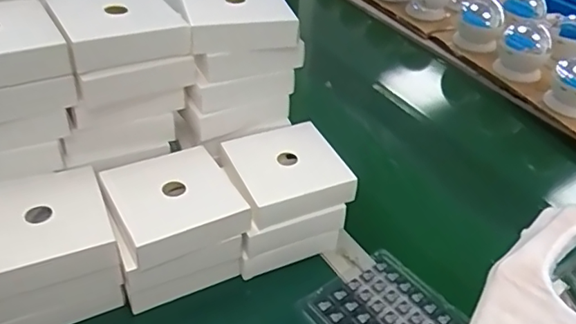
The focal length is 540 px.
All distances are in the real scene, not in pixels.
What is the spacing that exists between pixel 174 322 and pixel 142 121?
18.9 cm

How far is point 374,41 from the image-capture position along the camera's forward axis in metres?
1.144

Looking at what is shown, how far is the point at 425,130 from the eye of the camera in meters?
1.030

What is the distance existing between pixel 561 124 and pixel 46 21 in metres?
0.669

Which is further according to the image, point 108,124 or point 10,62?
point 108,124

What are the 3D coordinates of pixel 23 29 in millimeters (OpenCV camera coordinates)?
(-263, -133, 547)

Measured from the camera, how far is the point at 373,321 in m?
0.482

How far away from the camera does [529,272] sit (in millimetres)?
297

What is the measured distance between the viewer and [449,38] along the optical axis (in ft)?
3.183

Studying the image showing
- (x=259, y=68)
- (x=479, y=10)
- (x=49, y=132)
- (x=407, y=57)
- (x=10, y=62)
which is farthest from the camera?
(x=407, y=57)

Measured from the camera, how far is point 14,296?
16.85 inches

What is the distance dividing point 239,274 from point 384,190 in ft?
2.067

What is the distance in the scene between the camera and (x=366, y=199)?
1.111 meters

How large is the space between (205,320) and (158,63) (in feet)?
0.784

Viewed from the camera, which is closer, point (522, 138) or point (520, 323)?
point (520, 323)

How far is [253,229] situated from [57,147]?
0.192 meters

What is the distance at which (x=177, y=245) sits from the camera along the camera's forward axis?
450 mm

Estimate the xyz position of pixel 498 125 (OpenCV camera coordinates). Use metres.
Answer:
(0.370, -0.064, 0.934)

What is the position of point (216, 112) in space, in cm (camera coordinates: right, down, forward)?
(-7.2, -5.0, 54.3)

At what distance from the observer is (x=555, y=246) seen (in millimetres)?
292

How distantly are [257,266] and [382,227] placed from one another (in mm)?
617

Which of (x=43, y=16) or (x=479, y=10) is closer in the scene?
(x=43, y=16)

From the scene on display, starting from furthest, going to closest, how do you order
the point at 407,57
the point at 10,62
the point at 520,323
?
the point at 407,57
the point at 10,62
the point at 520,323
